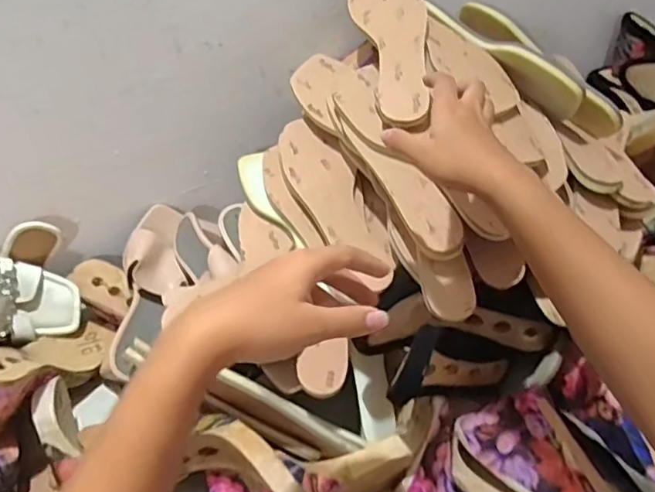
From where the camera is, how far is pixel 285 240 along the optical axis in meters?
0.637

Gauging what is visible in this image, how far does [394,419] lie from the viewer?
65.3 cm

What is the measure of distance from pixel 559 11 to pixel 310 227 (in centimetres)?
74.4

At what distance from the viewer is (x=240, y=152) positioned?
2.604 ft

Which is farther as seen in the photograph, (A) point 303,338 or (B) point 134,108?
(B) point 134,108

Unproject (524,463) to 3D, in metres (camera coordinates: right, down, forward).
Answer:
(0.193, 0.213, 0.545)

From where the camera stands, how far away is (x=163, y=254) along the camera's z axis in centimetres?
75.5

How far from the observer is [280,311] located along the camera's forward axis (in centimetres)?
30.9

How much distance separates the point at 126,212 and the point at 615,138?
0.663m

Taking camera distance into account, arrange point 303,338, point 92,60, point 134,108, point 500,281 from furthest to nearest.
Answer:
1. point 134,108
2. point 92,60
3. point 500,281
4. point 303,338

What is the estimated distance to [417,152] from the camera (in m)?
0.435

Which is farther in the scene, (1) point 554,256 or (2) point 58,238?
(2) point 58,238

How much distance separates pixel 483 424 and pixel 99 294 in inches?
20.03

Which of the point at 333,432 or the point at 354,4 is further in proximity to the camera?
the point at 354,4

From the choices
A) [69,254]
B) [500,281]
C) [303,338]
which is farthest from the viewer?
[69,254]

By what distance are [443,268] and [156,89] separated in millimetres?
416

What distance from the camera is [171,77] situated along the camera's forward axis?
2.252 feet

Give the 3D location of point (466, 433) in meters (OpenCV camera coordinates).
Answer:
(0.147, 0.196, 0.584)

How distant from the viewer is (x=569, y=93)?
573 millimetres

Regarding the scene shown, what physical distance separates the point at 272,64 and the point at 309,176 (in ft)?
0.605

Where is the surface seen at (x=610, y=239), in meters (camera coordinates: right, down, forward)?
(0.295, -0.007, 0.571)

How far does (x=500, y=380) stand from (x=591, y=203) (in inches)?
8.91

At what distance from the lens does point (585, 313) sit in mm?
360
